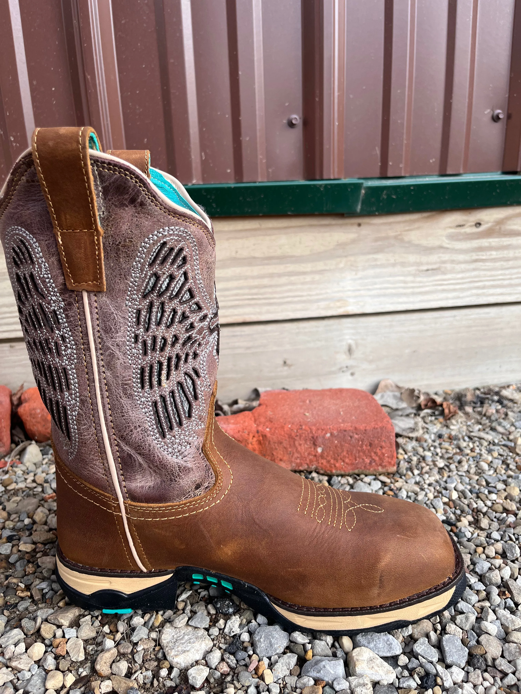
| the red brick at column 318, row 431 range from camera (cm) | 62.5 |
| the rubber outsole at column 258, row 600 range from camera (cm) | 43.4 |
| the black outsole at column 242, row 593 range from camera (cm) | 43.8 |
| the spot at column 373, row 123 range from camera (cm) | 68.9 |
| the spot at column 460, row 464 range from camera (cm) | 64.8 |
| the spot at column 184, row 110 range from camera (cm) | 64.8 |
